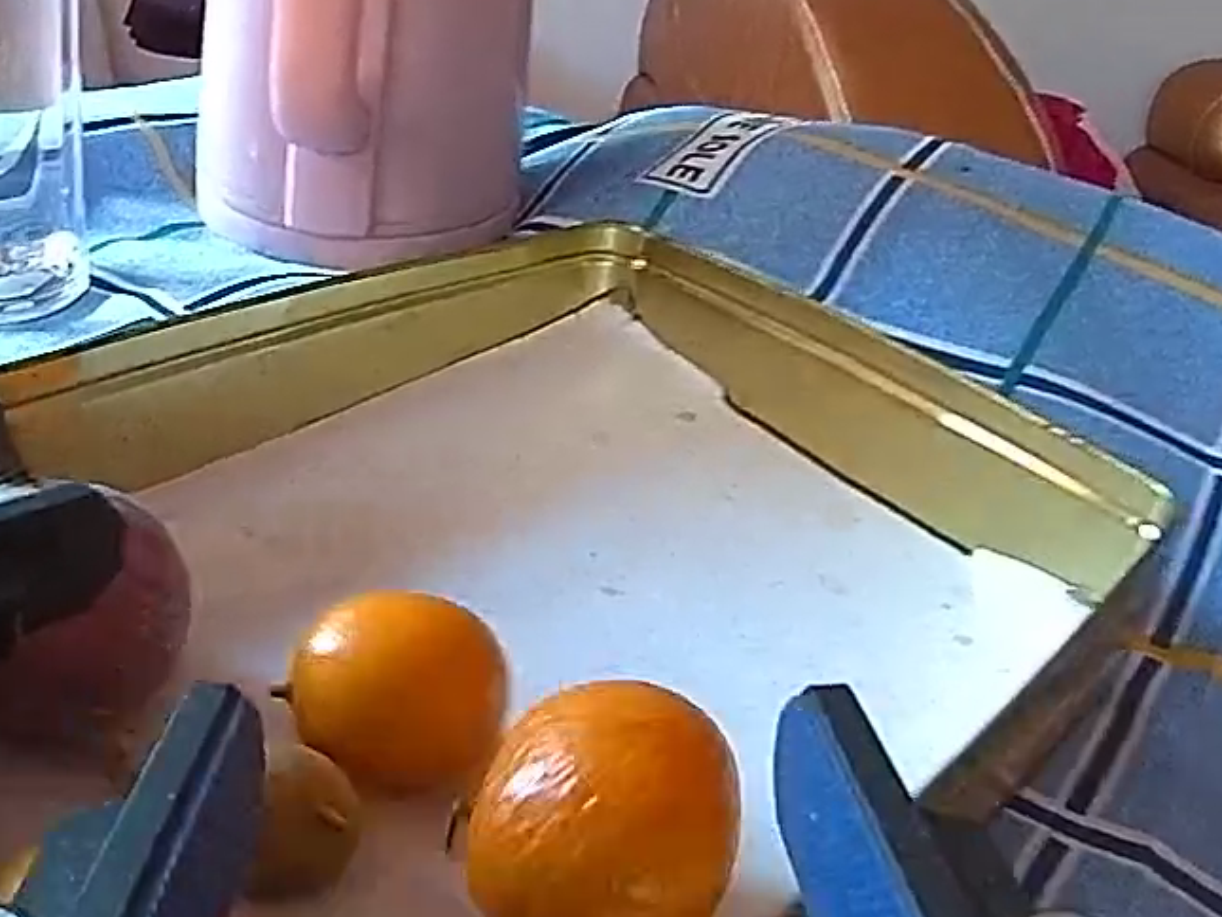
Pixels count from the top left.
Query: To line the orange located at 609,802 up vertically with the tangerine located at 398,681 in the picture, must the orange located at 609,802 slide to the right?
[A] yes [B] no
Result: [B]
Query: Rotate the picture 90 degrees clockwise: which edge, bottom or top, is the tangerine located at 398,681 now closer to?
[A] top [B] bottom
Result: [A]
